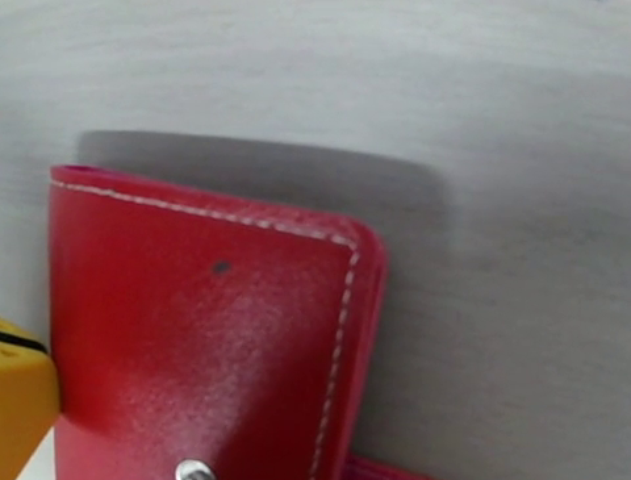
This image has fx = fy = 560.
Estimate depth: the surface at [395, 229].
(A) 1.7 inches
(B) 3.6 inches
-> B
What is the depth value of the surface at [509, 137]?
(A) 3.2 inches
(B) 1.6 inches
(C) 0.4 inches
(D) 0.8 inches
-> A
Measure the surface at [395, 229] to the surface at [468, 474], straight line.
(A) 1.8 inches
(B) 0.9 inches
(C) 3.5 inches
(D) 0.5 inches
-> A
